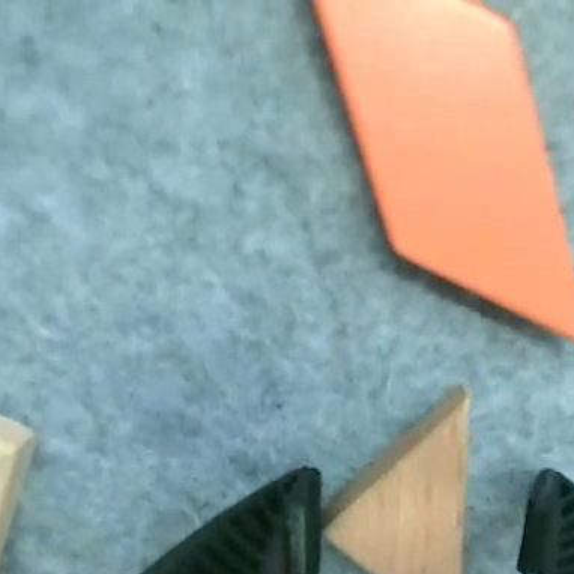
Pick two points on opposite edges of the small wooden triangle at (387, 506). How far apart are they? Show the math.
True size ≈ 2.4 cm
Edges: (328, 503), (463, 511)
Apparent size = √((463 − 328)² + (511 − 503)²) = 135 px
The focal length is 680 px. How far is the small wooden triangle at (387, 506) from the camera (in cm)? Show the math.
Distance from the camera = focal length × true size / apparent size = 680 × 2.4 / 135 = 12.1 cm
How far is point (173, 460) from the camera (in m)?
0.12
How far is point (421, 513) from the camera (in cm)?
11.6
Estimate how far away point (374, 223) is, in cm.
11.0
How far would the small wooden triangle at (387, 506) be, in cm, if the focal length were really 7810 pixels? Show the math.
Distance from the camera = focal length × true size / apparent size = 7810 × 2.4 / 135 = 138.8 cm
